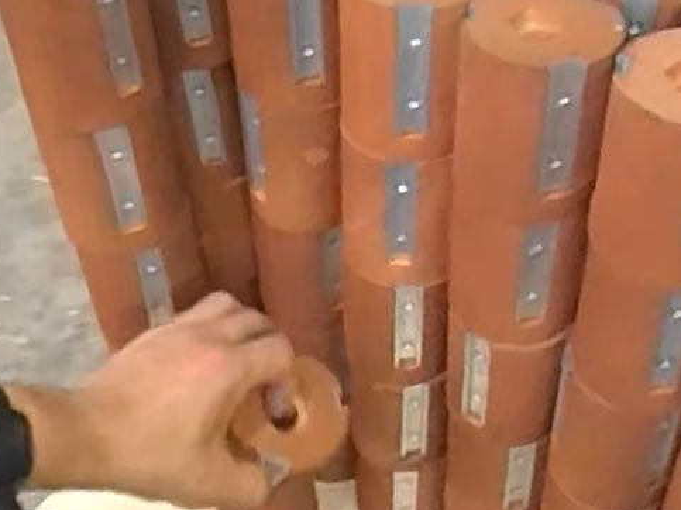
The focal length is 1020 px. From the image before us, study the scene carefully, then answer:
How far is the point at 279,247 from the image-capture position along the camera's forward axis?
71.6cm

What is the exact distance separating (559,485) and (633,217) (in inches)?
8.55

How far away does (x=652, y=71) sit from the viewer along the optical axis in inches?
17.89

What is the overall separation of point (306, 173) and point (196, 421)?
16.4 cm

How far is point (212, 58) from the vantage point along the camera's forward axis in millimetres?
637

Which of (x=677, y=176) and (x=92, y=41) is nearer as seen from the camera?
(x=677, y=176)

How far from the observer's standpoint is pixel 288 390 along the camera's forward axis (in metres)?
0.635

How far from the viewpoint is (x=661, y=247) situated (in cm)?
48.3

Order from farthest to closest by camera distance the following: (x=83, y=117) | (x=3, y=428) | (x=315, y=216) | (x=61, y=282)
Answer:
(x=61, y=282) > (x=315, y=216) > (x=83, y=117) > (x=3, y=428)

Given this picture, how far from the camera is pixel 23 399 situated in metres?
0.522

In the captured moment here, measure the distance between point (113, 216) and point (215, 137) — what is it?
0.089 metres

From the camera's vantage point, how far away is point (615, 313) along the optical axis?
53.7 cm

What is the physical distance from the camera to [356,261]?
2.053 feet

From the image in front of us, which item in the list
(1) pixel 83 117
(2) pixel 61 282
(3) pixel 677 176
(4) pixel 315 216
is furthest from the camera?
(2) pixel 61 282

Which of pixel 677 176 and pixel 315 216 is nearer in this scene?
pixel 677 176

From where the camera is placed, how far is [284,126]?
612mm

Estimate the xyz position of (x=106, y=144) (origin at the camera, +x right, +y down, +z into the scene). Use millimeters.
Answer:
(-135, -64, 599)

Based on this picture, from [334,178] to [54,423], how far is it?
0.703 ft

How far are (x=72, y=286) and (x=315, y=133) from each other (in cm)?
99.3

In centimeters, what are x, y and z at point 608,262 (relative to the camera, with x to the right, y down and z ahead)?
(13.7, 0.4, 51.8)

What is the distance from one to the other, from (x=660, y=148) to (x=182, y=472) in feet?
0.998

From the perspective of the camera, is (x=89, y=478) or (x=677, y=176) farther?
(x=89, y=478)

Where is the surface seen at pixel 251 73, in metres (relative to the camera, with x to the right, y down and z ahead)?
(-0.052, -0.107, 0.608)
